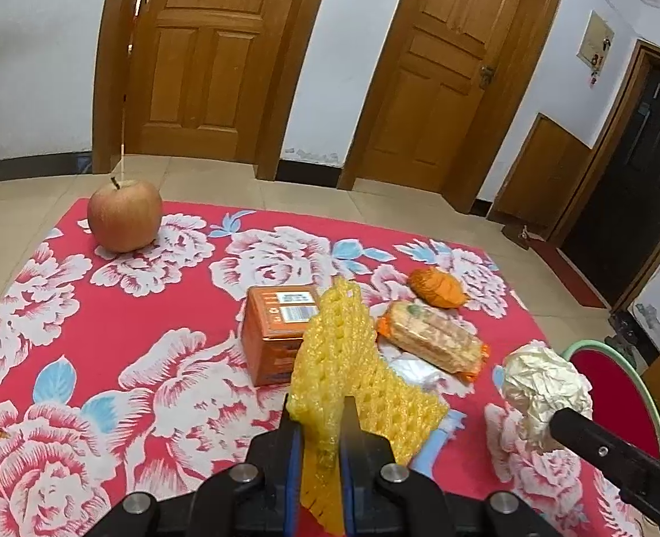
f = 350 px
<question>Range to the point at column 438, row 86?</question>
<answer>About 192.2 cm</answer>
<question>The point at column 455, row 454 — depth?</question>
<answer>About 20.7 cm</answer>
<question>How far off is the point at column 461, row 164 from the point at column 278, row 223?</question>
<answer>About 221.1 cm</answer>
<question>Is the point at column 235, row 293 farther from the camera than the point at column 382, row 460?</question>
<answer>Yes</answer>
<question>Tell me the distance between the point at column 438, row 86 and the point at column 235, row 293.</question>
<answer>About 214.9 cm</answer>
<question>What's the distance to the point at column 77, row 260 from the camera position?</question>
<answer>About 25.8 cm</answer>
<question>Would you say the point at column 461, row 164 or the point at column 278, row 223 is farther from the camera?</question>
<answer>The point at column 461, row 164</answer>
